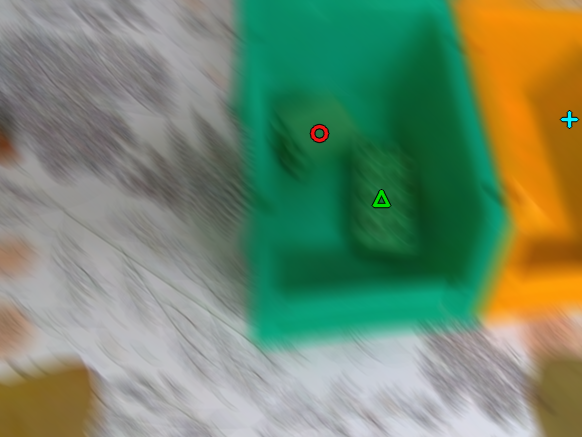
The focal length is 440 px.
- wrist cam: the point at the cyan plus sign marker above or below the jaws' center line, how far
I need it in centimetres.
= 0.2 up
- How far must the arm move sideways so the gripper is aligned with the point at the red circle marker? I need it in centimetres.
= 0.7 to the right
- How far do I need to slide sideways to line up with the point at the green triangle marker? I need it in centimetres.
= 4.4 to the right
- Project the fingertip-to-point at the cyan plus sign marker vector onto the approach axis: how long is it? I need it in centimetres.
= 24.0
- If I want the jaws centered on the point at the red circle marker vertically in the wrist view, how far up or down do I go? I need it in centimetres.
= 0.6 up
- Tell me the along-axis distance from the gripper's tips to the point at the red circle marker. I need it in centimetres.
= 18.1
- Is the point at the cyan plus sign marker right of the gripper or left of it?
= right
